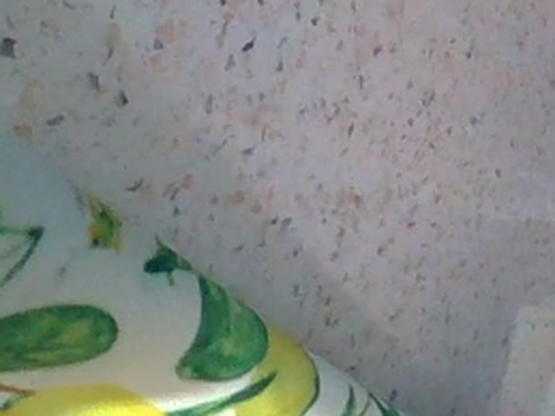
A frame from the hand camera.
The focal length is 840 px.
Operator: Which one's further back, the point at <517, 97> or the point at <73, 369>?
(1) the point at <517, 97>
(2) the point at <73, 369>
Robot: (1) the point at <517, 97>
Operator: Could you tell me how far apart the point at <358, 305> and the point at <412, 170> really are?
(1) 0.7 in
(2) 1.3 in
(3) 0.3 in
(4) 2.6 in
Robot: (2) 1.3 in
Operator: What's the straight distance from the point at <363, 271> over to the point at <517, 97>?
(1) 1.6 in
(2) 0.8 in
(3) 0.4 in
(4) 3.2 in
Robot: (4) 3.2 in
Operator: Give the depth of the point at <363, 271> relative to the camera.
(1) 2.0 in
(2) 3.9 in
(3) 7.4 in
Robot: (3) 7.4 in
Operator: If I'm looking through this camera, how far away is the point at <339, 232>?
(1) 1.9 in
(2) 3.7 in
(3) 6.9 in
Robot: (3) 6.9 in
Operator: Which is closer: the point at <358, 305>, the point at <273, 71>?
(1) the point at <358, 305>
(2) the point at <273, 71>
Robot: (2) the point at <273, 71>
